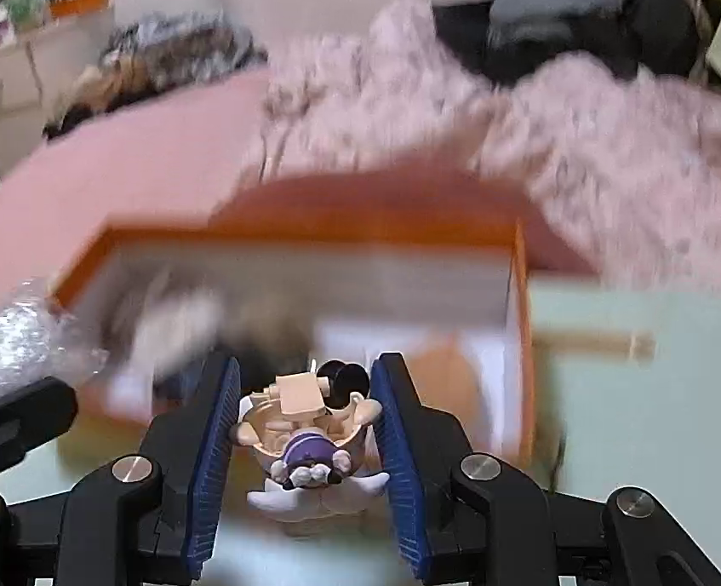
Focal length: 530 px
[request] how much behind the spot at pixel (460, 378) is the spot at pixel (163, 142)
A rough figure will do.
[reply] About 803 mm.
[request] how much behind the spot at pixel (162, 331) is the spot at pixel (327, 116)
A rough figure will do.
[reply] About 685 mm.
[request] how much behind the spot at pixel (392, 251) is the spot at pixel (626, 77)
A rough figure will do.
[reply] About 551 mm.
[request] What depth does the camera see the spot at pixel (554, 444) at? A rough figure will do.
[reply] That's 232 mm.
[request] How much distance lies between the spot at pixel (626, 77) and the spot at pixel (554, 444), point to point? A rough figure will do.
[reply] Somewhere around 848 mm.
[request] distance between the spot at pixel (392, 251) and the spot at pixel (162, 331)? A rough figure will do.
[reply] It's about 122 mm.
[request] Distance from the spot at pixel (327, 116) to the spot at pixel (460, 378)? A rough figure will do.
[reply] The distance is about 788 mm.
